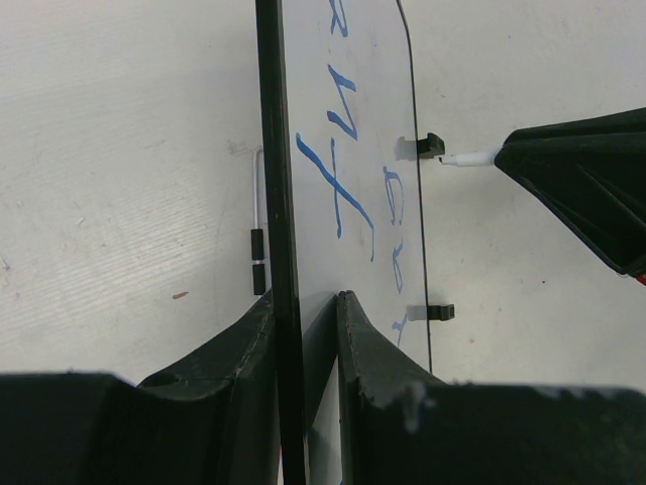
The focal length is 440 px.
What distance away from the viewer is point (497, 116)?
441mm

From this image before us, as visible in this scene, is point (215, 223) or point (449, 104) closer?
point (215, 223)

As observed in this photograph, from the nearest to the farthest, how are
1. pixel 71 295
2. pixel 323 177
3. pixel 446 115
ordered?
pixel 323 177
pixel 71 295
pixel 446 115

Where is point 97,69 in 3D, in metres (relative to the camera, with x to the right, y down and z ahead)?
(-0.177, -0.136, 0.343)

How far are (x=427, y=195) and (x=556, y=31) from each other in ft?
0.799

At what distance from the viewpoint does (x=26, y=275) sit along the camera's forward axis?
323mm

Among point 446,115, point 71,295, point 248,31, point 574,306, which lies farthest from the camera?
point 574,306

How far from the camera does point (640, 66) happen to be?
0.498 m

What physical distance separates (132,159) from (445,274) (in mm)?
294

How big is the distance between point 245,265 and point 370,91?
19.4 centimetres

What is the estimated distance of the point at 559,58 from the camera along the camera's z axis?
0.467 m

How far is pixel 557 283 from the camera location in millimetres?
453

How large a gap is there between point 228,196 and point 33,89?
6.47 inches

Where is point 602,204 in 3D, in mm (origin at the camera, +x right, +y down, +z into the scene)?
(129, -17, 198)

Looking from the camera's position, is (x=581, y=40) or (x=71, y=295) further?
(x=581, y=40)

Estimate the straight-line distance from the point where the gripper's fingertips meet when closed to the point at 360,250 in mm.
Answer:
42

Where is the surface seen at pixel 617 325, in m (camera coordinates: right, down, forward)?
(0.325, 0.092, 0.473)

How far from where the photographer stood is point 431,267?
1.356ft

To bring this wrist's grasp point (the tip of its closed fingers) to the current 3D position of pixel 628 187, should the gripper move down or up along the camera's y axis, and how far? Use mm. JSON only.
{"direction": "up", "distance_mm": 43}

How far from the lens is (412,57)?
41.8 cm

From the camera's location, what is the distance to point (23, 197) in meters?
0.325

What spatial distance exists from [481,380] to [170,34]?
0.420 m

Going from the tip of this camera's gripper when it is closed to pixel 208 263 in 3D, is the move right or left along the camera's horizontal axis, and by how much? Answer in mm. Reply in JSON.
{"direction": "left", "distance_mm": 90}

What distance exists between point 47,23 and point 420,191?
1.090 feet

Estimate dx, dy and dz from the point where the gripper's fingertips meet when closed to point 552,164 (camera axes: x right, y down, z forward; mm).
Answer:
(111, -55, 54)

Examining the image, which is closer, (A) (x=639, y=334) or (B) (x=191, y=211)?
(B) (x=191, y=211)

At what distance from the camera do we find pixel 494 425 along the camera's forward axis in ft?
0.103
